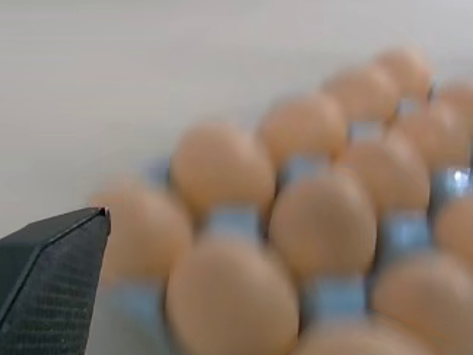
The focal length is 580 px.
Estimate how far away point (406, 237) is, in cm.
23.0
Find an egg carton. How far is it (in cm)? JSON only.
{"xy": [332, 297], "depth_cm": 20.5}
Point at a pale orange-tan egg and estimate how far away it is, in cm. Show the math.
Position in the image: (222, 168)
Opposite edges: (170, 172), (272, 164)
Apparent size = √((272 − 170)² + (172 − 164)²) = 102 px
True size ≈ 4.3 cm
Distance from the camera = focal length × true size ÷ apparent size = 580 × 4.3 ÷ 102 = 24.5 cm
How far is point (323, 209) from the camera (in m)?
0.216
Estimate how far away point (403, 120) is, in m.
0.292
